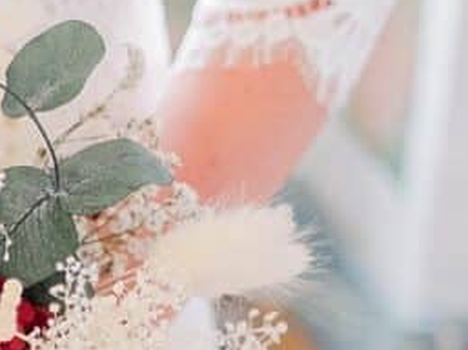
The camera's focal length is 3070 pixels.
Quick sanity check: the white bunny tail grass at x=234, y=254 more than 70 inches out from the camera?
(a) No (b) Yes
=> (a) No
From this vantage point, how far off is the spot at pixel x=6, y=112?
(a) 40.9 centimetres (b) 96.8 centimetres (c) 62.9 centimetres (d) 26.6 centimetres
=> (b) 96.8 centimetres
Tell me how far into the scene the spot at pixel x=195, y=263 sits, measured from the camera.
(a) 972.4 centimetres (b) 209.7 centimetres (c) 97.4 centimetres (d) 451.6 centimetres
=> (c) 97.4 centimetres
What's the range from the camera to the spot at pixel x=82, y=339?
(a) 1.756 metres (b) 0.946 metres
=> (b) 0.946 metres
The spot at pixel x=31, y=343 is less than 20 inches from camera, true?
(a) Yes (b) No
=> (b) No
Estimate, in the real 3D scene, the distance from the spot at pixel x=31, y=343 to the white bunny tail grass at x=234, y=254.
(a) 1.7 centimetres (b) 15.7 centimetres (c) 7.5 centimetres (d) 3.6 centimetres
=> (c) 7.5 centimetres
